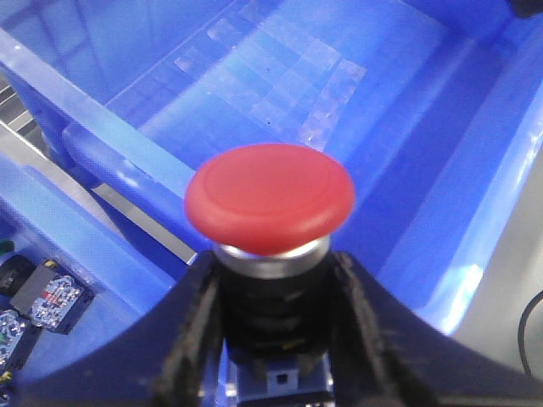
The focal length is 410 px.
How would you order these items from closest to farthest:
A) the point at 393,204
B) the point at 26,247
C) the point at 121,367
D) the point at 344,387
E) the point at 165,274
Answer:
the point at 121,367 < the point at 344,387 < the point at 165,274 < the point at 26,247 < the point at 393,204

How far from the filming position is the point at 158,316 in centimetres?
8.3

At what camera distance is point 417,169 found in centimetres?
42.0

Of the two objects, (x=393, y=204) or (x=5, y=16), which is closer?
(x=5, y=16)

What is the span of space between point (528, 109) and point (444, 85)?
0.239 m

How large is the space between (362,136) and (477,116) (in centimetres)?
13.2

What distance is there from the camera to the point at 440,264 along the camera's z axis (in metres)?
0.210

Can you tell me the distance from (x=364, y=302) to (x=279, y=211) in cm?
2.6

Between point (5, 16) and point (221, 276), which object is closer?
point (221, 276)

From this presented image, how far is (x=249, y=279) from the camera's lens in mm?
98

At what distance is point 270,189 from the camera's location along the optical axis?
9.4 cm

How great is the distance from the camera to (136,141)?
0.211m

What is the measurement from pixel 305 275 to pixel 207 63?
0.387 meters

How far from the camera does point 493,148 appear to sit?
0.895ft

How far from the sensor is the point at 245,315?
0.104 meters

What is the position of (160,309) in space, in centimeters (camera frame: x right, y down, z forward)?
(-2.3, 2.6, 8.5)

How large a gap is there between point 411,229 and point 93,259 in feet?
0.905

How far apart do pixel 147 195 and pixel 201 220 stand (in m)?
0.137

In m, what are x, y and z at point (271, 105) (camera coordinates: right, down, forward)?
(0.000, -0.082, 0.433)

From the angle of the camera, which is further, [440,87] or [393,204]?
[440,87]

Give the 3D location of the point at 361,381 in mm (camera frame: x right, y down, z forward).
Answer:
(18, 39, 83)

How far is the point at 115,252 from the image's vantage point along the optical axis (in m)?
0.183

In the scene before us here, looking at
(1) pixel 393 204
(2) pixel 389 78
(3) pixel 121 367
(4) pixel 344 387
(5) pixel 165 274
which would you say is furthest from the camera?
(2) pixel 389 78
